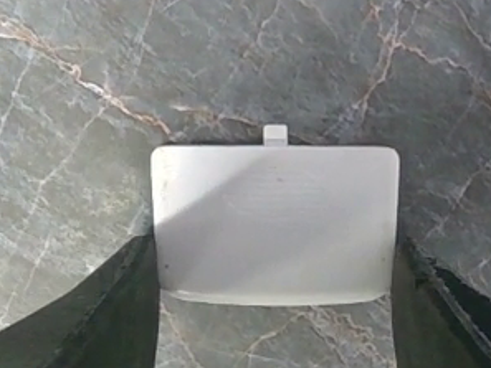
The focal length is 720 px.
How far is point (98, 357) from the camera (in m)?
0.10
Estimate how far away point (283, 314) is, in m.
0.16
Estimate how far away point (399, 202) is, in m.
0.15
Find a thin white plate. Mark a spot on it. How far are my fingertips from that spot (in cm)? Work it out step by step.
Where the fingertips would meet: pixel (276, 249), depth: about 15.0 cm
Thin white plate: pixel (275, 215), depth: about 14.4 cm
Forward = object depth - fingertip depth = 14.4 - 15.0 = -0.6 cm
Right of the fingertips: about 0.0 cm
Down from the fingertips: about -0.7 cm
Total distance = sqrt(forward^2 + right^2 + down^2) = sqrt((-0.6)^2 + 0.0^2 + (-0.7)^2) = 0.9 cm
